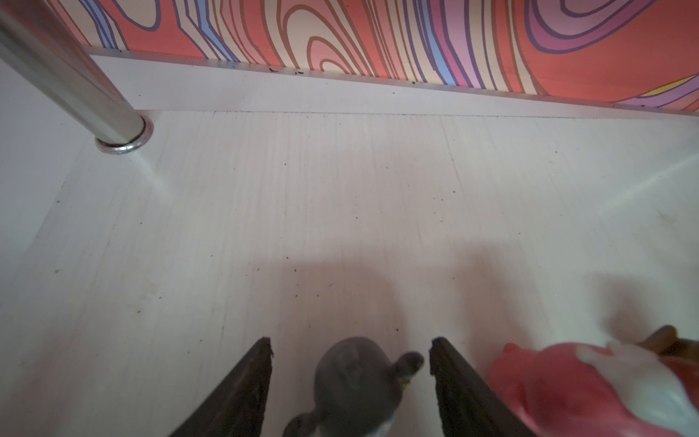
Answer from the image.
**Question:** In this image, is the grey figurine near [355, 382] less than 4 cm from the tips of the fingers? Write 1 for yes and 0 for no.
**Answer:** 1

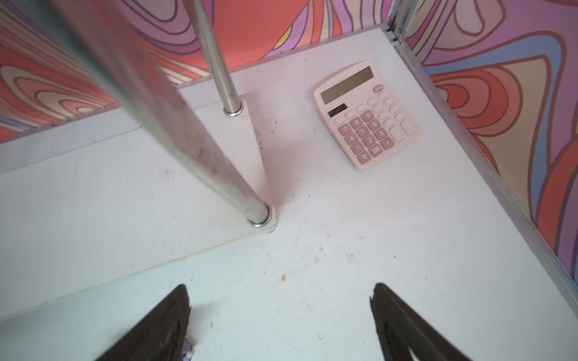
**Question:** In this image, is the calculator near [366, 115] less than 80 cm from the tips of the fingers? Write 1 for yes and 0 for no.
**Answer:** 1

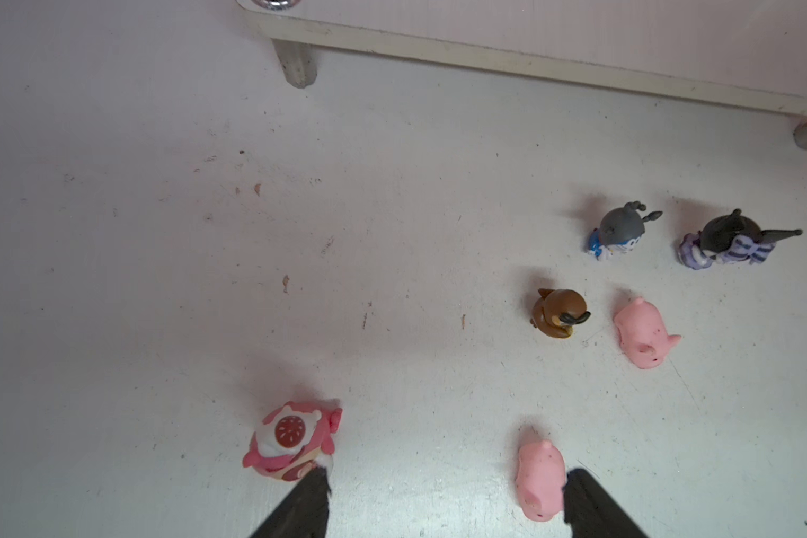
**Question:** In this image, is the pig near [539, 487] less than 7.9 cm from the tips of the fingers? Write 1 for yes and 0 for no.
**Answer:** 0

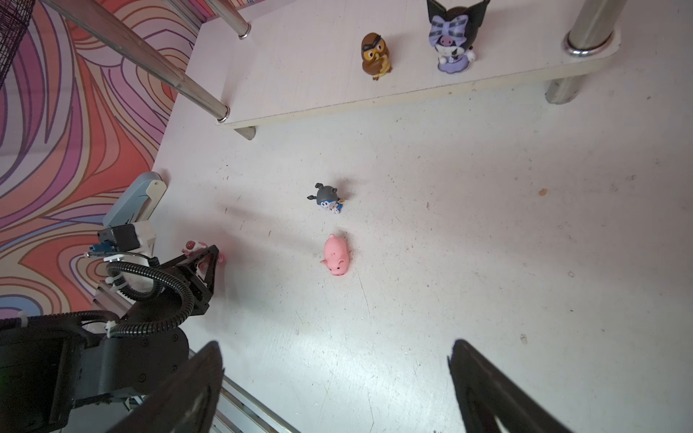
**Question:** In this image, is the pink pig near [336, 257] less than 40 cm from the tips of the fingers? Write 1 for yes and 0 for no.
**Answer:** 1

